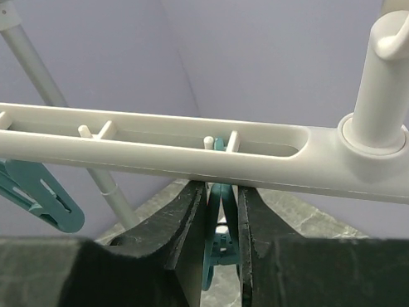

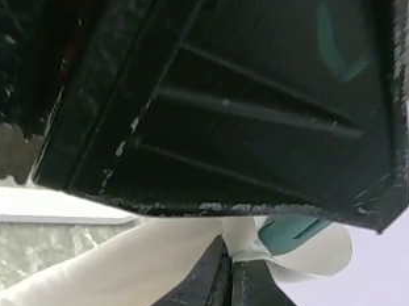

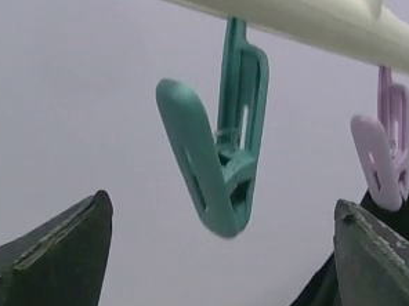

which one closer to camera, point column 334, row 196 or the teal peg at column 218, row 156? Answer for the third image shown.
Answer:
The teal peg at column 218, row 156 is the nearer one.
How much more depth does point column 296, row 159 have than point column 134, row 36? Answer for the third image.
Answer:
Approximately 0.145m.
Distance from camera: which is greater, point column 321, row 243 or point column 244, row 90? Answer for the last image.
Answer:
That's point column 321, row 243.
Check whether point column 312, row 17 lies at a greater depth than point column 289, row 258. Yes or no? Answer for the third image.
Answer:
no
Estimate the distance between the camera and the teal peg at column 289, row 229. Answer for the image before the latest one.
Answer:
Its depth is about 0.141m.
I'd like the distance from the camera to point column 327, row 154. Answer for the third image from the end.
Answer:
Close to 0.107m.
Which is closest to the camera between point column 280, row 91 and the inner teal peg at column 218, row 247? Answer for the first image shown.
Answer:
Should be the inner teal peg at column 218, row 247.
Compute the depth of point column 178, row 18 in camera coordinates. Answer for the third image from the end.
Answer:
Looks like 0.681m.
